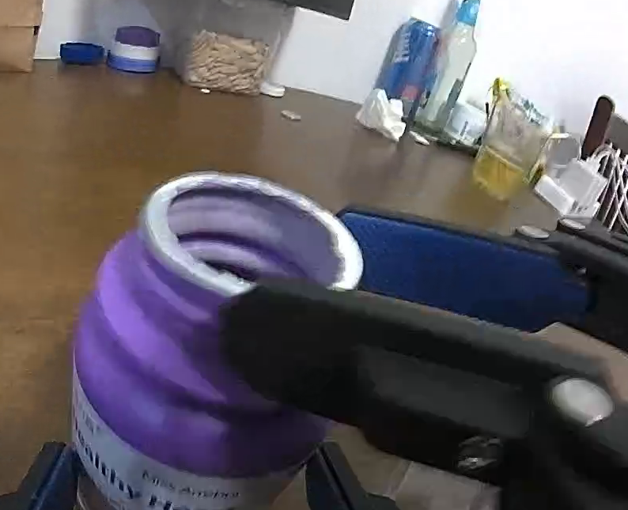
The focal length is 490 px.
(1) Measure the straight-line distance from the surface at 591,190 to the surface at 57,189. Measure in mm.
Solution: 777 millimeters
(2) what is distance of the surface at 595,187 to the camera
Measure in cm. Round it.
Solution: 72 centimeters
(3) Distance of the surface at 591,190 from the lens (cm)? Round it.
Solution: 72 centimeters
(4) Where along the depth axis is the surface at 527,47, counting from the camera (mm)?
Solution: 810 millimeters
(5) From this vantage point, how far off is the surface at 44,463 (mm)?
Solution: 86 millimeters
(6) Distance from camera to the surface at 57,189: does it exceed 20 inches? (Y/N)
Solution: N
